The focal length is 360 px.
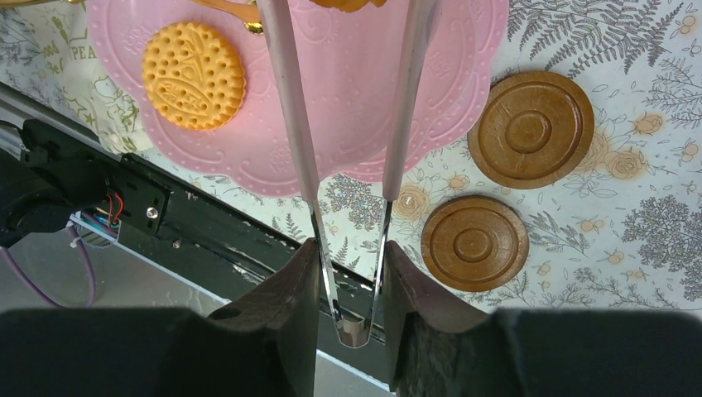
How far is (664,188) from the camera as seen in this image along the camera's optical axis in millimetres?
334

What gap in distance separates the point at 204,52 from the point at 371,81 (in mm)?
74

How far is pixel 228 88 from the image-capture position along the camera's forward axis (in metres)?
0.158

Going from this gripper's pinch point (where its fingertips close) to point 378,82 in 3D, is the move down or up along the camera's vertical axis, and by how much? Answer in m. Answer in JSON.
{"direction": "up", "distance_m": 0.070}

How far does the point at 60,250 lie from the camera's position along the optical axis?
501 mm

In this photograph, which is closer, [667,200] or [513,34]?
[513,34]

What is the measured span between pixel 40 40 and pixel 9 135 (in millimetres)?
152

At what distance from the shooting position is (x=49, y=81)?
1.369ft

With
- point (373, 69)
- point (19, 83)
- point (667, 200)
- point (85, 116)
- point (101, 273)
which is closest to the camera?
point (373, 69)

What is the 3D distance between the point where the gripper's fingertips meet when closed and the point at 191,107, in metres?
0.098

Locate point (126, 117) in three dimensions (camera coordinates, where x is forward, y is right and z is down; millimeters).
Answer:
(384, -247, -92)

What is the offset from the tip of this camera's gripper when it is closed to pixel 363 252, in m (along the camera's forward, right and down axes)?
(0.266, 0.012, 0.040)

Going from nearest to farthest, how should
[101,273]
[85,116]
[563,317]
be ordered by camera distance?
[563,317] → [85,116] → [101,273]

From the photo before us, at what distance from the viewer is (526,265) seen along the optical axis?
1.261 feet

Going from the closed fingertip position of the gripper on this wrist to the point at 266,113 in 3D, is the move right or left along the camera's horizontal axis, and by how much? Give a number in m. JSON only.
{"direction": "left", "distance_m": 0.041}

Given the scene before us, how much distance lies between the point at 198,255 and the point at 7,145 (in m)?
0.285

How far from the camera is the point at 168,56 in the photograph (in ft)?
0.519

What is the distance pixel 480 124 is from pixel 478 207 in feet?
0.274

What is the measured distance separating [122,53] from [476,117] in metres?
0.269

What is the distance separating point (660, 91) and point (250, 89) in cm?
34.9

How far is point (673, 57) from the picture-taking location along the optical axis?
0.300 m

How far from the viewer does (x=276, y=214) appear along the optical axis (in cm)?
42.1

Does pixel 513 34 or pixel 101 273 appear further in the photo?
pixel 101 273

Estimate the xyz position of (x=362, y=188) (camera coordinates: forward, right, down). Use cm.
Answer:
(39.1, 0.8, -1.6)

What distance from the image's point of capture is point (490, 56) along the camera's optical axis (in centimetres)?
30.9

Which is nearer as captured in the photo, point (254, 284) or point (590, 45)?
point (590, 45)

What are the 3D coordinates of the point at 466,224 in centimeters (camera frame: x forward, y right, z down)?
(37.3, 11.7, 2.3)
